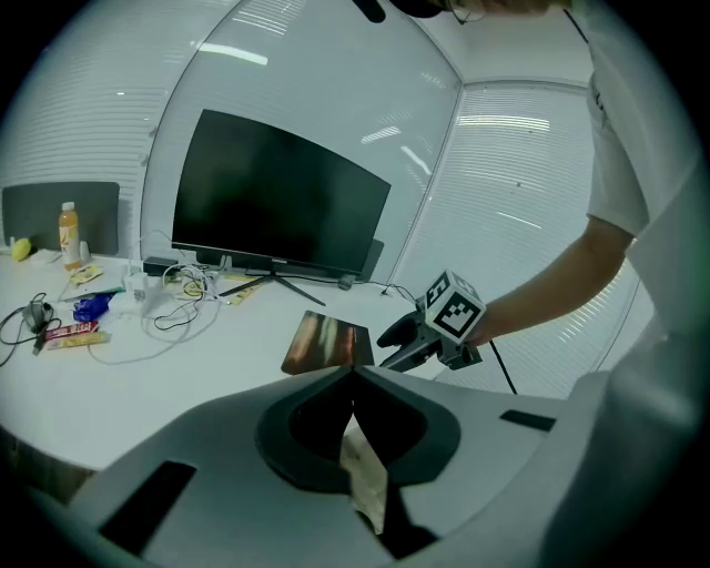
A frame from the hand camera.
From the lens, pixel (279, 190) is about 391 millimetres away.
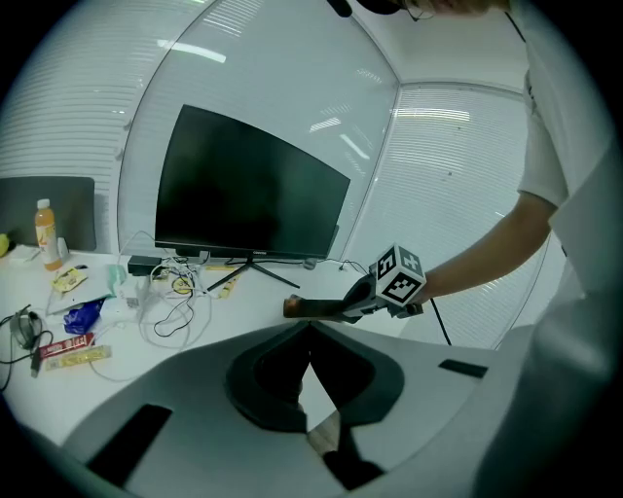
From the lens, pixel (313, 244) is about 596 millimetres away.
